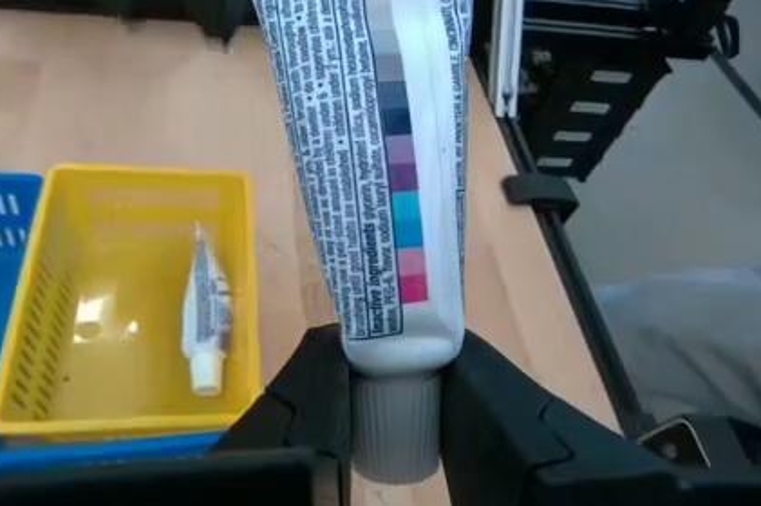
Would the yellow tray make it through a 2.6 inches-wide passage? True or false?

false

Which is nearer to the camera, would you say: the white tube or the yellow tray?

I'd say the white tube.

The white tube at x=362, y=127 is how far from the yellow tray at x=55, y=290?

11.2 inches

